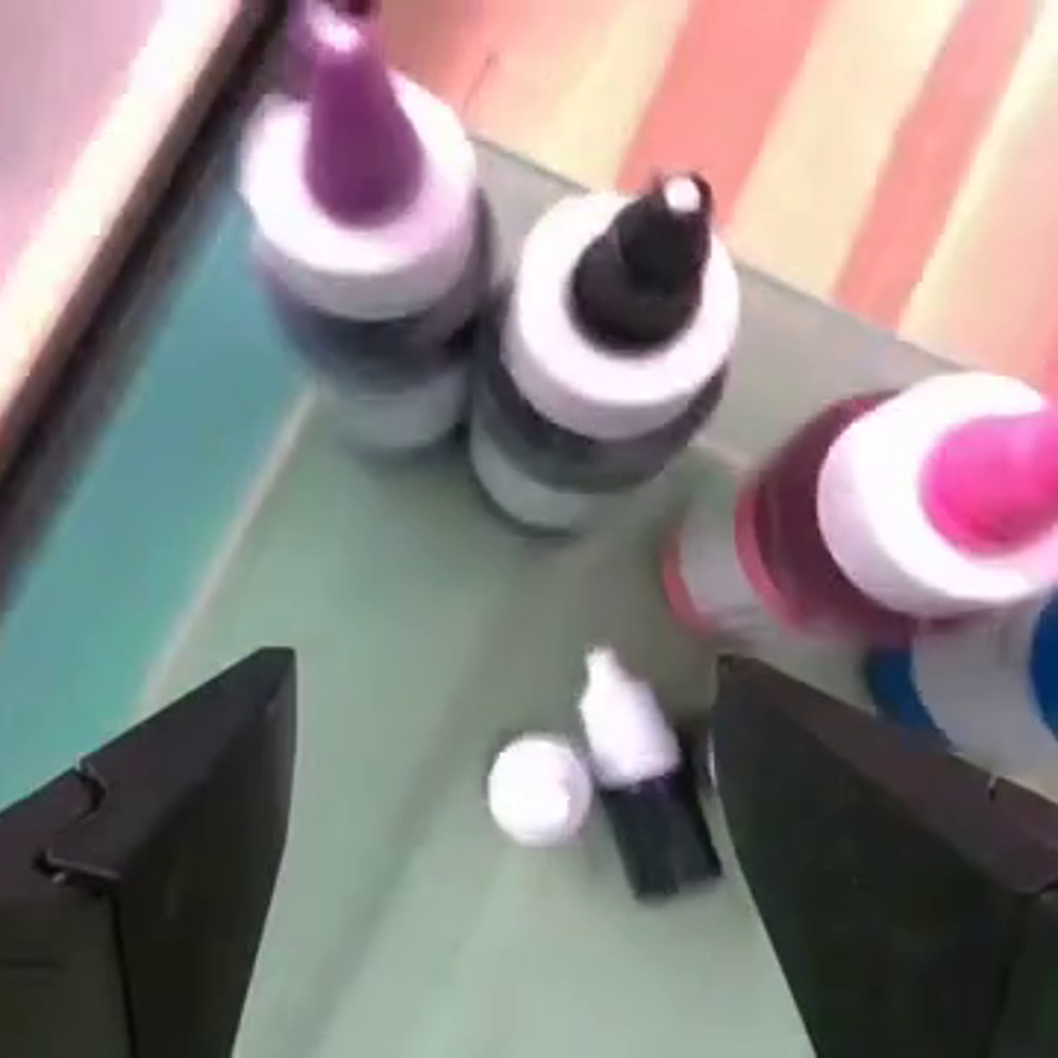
Would the gripper, opening to 29 mm, be too small for the white cap at (536, 777)? (Y/N)
N
Where the white cap at (536, 777) currently is, that's where the bottle at (601, 380) should go; what's the move in the camera's left/right, up/down and forward/back directions? [mm]
left: 2 mm, down: 60 mm and forward: 51 mm
